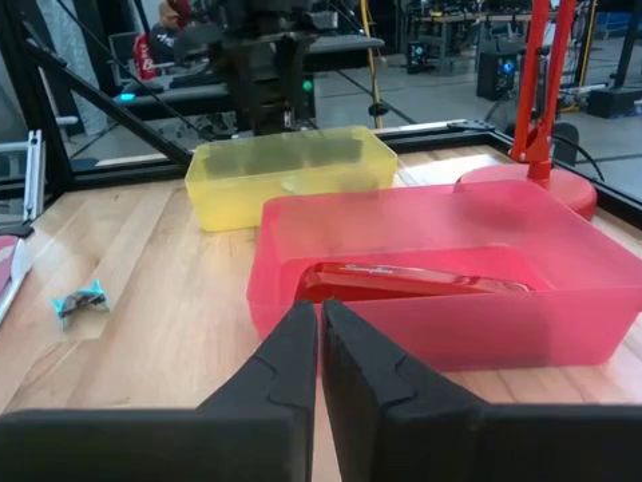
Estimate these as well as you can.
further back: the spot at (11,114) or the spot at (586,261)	The spot at (11,114)
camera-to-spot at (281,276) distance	43.5 centimetres
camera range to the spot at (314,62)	114.2 centimetres
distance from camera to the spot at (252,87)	46.7 centimetres
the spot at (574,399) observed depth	28.5 centimetres
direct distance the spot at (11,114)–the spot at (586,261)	257.0 centimetres
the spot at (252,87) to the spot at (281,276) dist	20.8 centimetres
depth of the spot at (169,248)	49.3 centimetres
